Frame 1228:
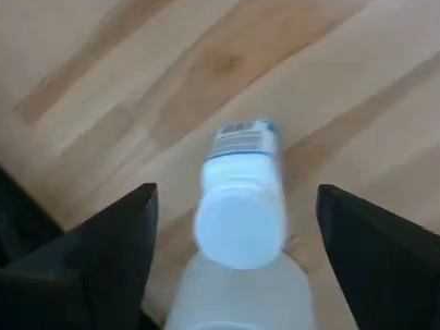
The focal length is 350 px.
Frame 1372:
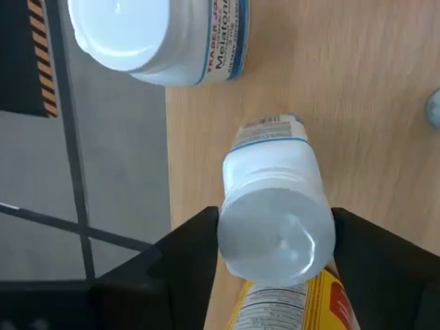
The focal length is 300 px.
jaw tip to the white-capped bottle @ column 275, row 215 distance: 19 millimeters
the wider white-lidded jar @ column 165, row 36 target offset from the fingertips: left 36 millimeters, up 62 millimeters and forward 4 millimeters
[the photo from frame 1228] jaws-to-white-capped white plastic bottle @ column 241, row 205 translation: right 5 millimeters, down 25 millimeters and forward 38 millimeters
